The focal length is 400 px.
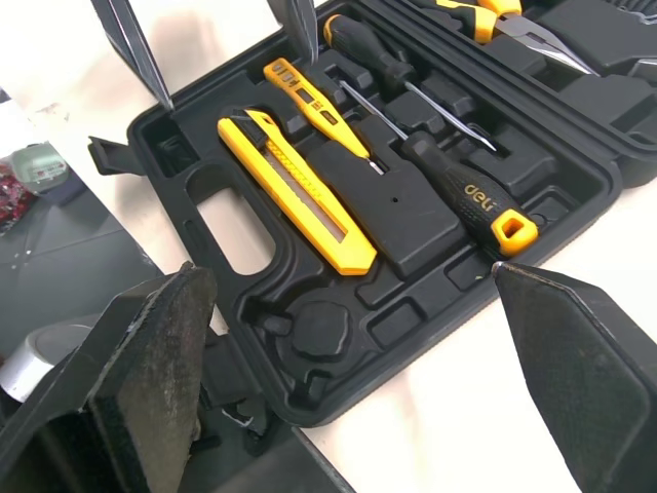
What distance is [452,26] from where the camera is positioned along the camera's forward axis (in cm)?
24.0

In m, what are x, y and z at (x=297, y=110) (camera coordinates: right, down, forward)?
(-0.020, -0.083, 0.242)

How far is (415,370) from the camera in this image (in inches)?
6.92

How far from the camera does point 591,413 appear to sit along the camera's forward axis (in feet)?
0.215

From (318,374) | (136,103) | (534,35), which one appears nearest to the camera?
(318,374)

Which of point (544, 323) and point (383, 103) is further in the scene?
point (383, 103)

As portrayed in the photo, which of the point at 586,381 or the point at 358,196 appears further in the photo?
the point at 358,196

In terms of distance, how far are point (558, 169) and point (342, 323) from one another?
124 millimetres

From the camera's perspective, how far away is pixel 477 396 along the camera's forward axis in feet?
0.540

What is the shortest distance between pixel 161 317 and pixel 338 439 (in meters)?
0.130

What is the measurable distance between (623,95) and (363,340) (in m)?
0.169

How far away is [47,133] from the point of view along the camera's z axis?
0.309m

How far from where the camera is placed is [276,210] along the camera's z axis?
216 millimetres

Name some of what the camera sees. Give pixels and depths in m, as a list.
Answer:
- screwdriver (462,194): 0.186 m

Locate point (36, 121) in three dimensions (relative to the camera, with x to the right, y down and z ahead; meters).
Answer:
(-0.238, -0.103, 0.322)

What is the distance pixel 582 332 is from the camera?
2.67 inches

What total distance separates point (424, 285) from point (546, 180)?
7.8 cm

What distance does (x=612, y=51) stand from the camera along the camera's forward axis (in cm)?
20.5
